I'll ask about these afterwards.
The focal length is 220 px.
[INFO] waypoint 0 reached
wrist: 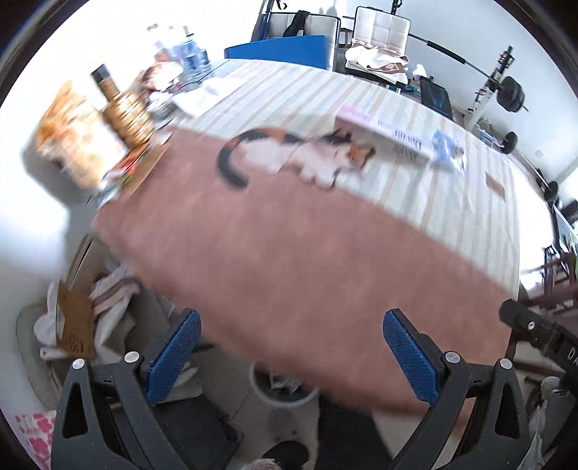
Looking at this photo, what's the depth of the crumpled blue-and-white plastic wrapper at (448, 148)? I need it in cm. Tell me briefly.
Close to 34.5 cm.
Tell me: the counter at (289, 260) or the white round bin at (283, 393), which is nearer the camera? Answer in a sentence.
The closer one is the counter.
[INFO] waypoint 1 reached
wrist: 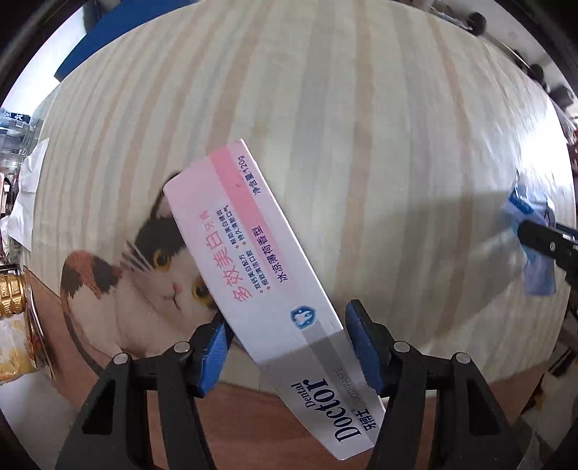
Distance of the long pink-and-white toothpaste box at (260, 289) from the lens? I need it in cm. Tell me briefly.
Maybe 8.2 cm.
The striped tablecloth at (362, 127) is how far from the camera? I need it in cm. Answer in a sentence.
It's about 15.8 cm away.
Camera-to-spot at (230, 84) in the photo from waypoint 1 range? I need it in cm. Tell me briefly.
Approximately 15.9 cm.
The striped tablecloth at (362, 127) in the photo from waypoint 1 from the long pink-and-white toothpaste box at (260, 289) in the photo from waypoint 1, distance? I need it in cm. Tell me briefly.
Roughly 15.4 cm in a straight line.
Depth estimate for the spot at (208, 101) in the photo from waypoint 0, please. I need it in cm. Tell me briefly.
About 45.1 cm from the camera.
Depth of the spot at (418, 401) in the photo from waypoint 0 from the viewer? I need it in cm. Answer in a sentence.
The depth is 22.9 cm.
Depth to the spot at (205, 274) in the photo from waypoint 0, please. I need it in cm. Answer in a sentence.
It's about 31.2 cm away.
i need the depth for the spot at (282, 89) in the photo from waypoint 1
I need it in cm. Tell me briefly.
Maybe 16.0 cm.
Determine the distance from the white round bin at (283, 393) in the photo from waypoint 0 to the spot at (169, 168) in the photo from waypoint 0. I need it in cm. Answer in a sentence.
I'd say 82.0 cm.
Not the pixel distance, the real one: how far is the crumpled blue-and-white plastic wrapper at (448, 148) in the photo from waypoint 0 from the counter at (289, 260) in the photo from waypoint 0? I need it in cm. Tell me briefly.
Somewhere around 40.2 cm.
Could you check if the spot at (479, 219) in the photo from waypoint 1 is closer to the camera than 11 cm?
No.
